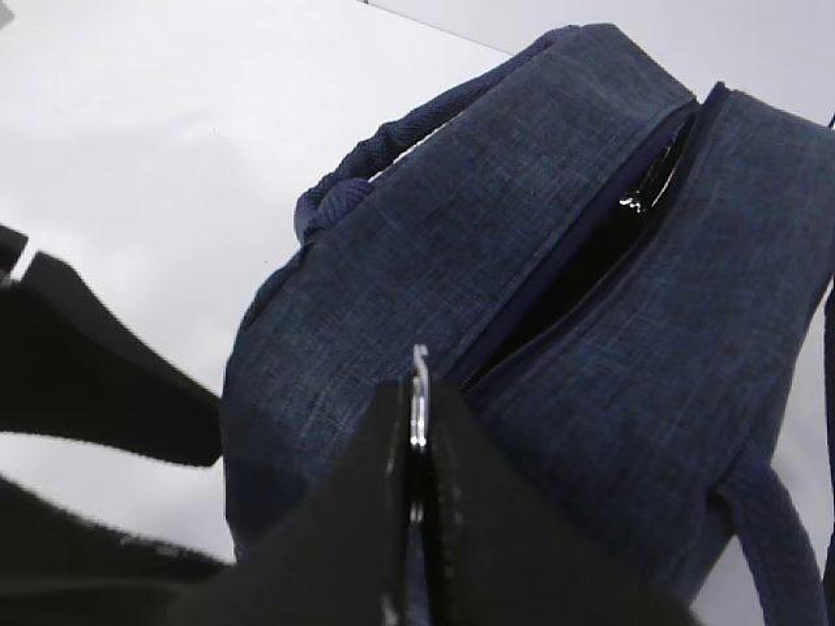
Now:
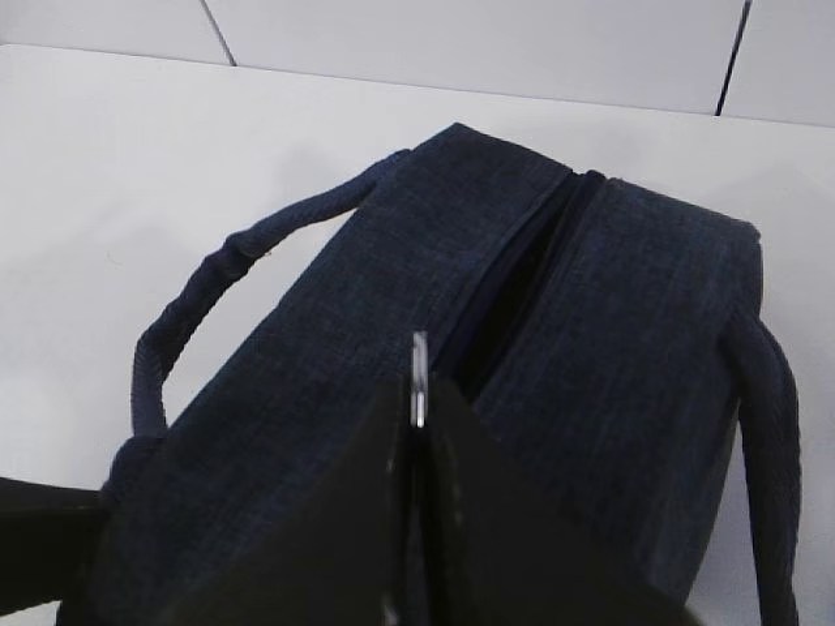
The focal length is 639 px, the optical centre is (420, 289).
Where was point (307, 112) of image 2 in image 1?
[427, 69]
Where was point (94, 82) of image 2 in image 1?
out of view
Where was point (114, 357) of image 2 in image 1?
[202, 226]
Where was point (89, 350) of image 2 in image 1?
[181, 213]
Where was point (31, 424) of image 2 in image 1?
[113, 261]
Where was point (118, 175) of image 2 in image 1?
[240, 76]
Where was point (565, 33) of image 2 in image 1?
[693, 54]
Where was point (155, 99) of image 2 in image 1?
[290, 23]
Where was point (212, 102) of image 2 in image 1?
[341, 38]
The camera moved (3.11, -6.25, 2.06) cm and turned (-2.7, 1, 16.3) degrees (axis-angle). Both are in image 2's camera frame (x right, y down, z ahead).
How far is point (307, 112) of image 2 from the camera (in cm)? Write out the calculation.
Match in image 1: (427, 69)
Lens distortion: small
Without the rotation = (427, 69) rotated by (2.7, -1, -16.3) degrees = (349, 44)
Disparity in y = 44 - 112 = -68 px
Pixels from centre = 44 - 289 = -245 px
Depth = (focal length * move down - pixels from centre * move ahead) / disparity = (639 * (-6.25) - (-245) * 2.06) / (-68) = (-3993.75 - (-504.7)) / (-68) = -3489.05 / (-68) = 51.3 cm
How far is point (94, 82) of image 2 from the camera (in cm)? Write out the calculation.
Match in image 1: out of view, so can't triangulate
Depth ~ 58.9 cm
